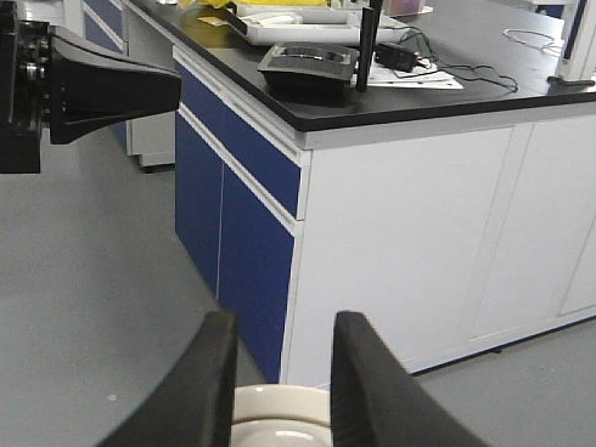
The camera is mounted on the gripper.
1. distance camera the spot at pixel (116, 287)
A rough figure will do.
Somewhere near 6 ft.
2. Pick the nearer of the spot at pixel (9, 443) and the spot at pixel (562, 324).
Should be the spot at pixel (9, 443).
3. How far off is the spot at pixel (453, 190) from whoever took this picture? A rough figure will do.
Somewhere near 4 ft.
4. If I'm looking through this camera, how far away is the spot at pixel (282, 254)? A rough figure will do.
Roughly 4 ft from the viewpoint.
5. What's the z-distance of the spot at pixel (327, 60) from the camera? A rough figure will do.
Depth: 4 ft.
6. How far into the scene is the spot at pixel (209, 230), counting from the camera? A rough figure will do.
6 ft or so.
